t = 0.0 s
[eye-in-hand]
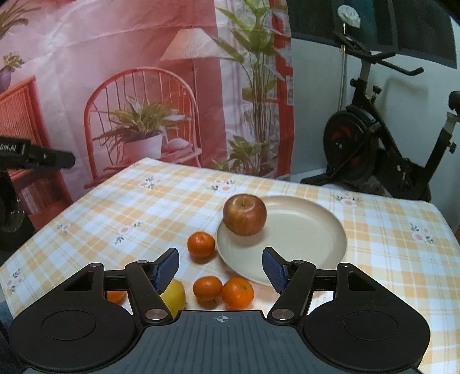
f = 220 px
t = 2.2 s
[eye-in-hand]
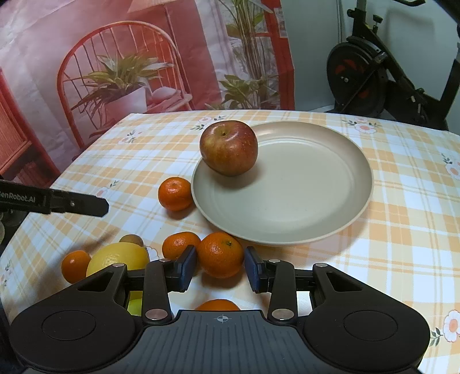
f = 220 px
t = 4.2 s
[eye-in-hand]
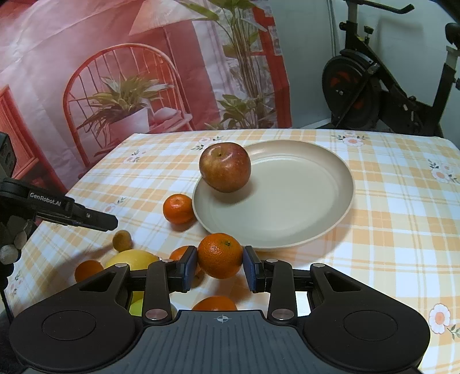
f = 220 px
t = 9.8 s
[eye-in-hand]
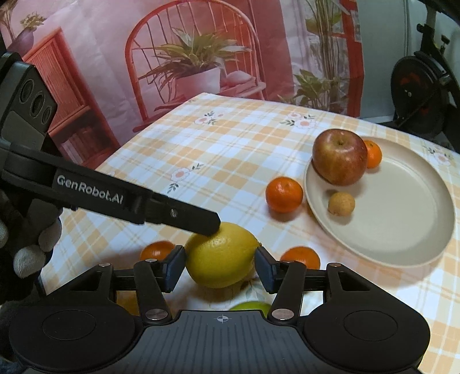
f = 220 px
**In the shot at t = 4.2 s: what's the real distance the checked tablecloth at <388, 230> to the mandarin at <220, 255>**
7.3 inches

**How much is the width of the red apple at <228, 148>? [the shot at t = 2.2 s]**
2.5 inches

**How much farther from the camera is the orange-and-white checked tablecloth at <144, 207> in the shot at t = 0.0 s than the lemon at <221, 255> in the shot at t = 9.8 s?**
11.9 inches

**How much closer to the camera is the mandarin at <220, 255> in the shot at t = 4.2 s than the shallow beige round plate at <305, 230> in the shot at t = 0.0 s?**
7.7 inches

